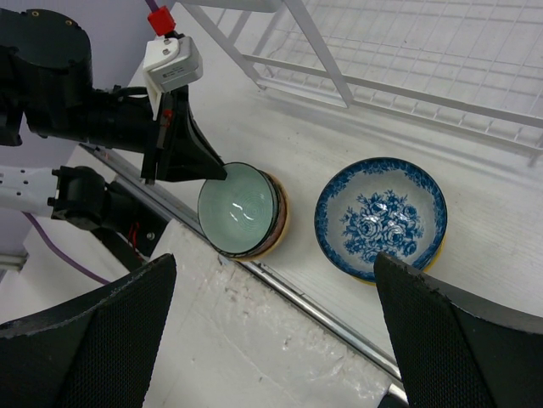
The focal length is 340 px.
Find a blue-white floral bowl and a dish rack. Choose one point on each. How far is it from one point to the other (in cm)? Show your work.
Blue-white floral bowl: at (382, 204), depth ≈ 34.1 cm
Dish rack: at (453, 64), depth ≈ 41.0 cm
Offset in the image plane ≈ 20.7 cm
Depth offset = 41.0 − 34.1 = 6.9 cm
Total distance = √(offset in the image plane² + depth offset²) = √(20.7² + 6.9²) = 21.8 cm
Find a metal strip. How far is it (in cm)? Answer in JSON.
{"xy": [153, 195], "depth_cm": 60.1}
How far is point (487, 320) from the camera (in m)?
0.071
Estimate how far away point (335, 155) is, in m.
0.454
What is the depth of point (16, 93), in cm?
27.7
